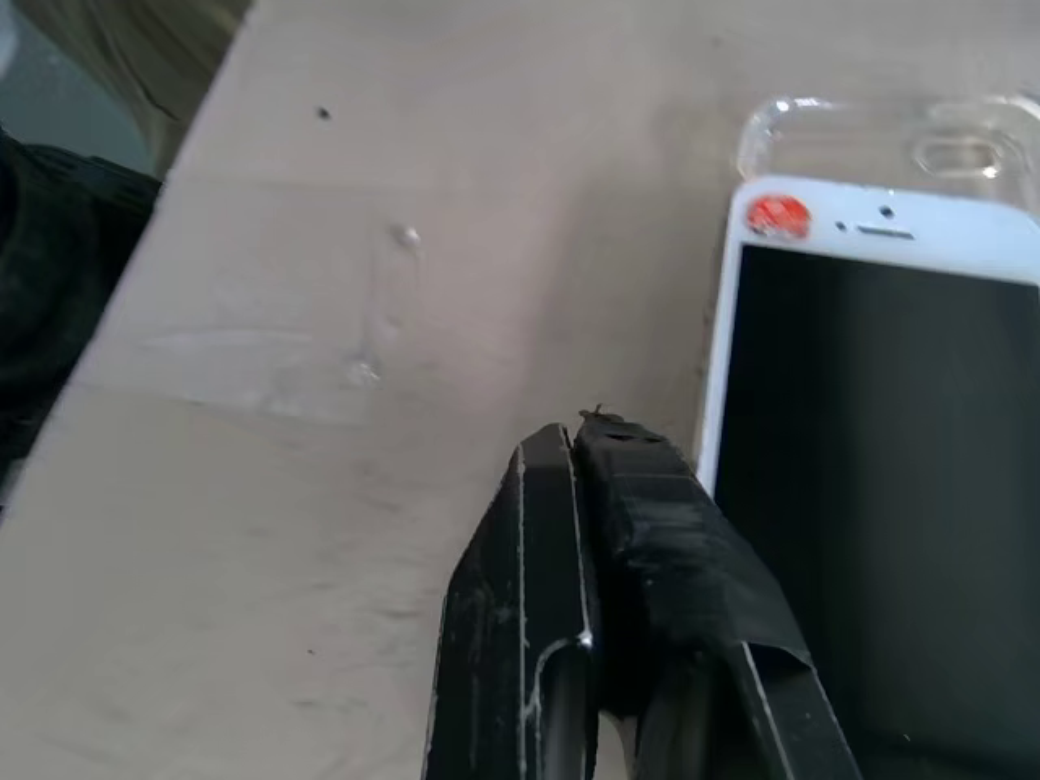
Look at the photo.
The small red round sticker — depth? Use meters. Return JSON.
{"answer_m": 0.125}
